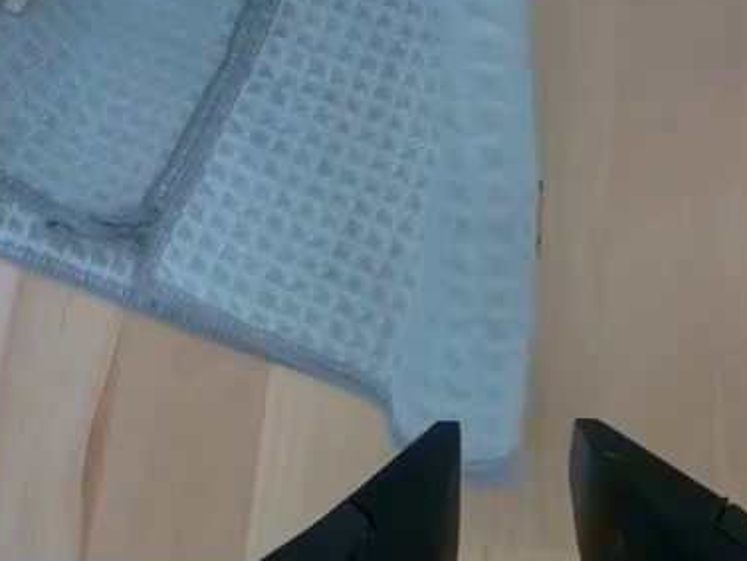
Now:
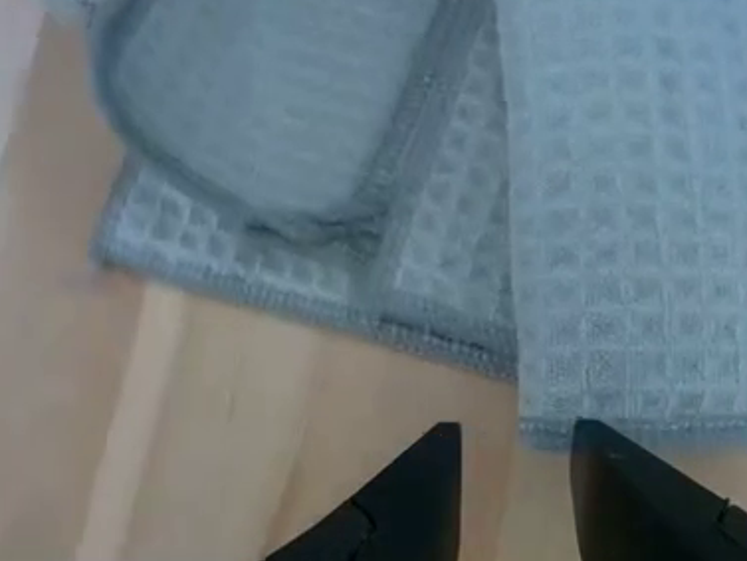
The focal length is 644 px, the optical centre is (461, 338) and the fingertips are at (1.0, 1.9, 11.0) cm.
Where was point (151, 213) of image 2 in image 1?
out of view
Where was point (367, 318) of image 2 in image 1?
[143, 298]
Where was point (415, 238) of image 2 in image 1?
[174, 243]
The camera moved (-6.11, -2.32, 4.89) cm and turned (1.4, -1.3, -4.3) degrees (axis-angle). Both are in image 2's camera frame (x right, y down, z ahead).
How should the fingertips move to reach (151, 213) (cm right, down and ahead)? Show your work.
Same point in image 1: out of view, so can't triangulate
Depth ≈ 16.1 cm
Right of the camera = (x − centre x) × depth ÷ focal length = (151 − 461) × 16.1 ÷ 644 = -7.8 cm
Down from the camera = (y − centre y) × depth ÷ focal length = (213 − 338) × 16.1 ÷ 644 = -3.1 cm
From the fingertips = (right, down, depth) − fingertips = (-7.8, -3.1, 16.1) − (1.0, 1.9, 11.0) = (-8.8, -5.0, 5.1) cm
Between the fingers? no
